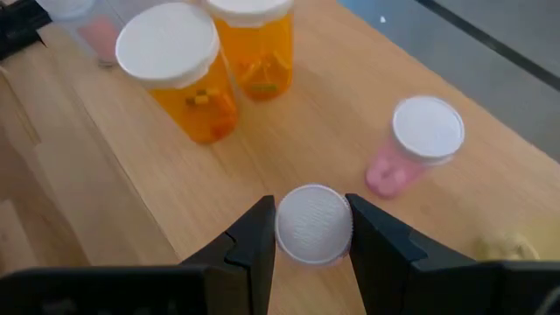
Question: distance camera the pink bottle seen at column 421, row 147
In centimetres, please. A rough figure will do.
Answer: 10 centimetres

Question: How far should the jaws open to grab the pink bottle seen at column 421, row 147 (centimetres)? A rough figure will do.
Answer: 2 centimetres

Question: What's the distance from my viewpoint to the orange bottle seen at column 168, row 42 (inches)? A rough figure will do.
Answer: 5 inches

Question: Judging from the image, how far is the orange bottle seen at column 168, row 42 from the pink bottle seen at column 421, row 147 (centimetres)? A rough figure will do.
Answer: 11 centimetres

